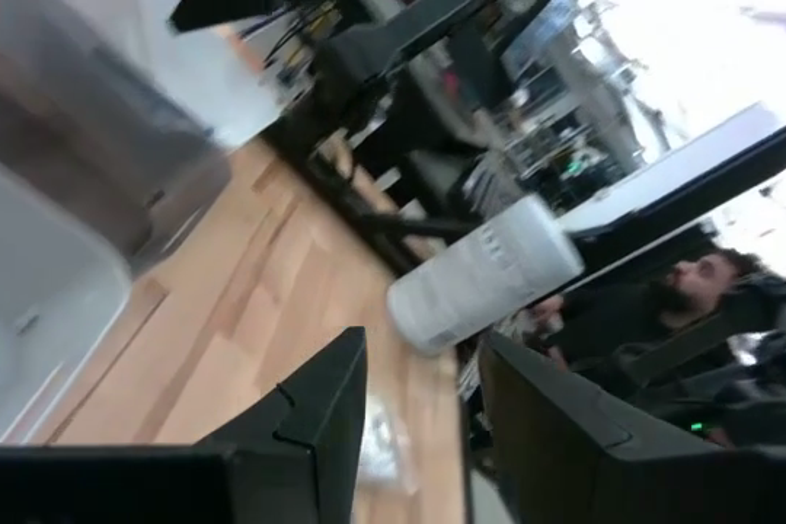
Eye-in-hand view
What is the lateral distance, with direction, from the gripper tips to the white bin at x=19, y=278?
18.2 cm to the left
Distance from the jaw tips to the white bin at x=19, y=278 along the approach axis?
~10.9 cm
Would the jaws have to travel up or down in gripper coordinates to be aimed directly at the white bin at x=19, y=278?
down
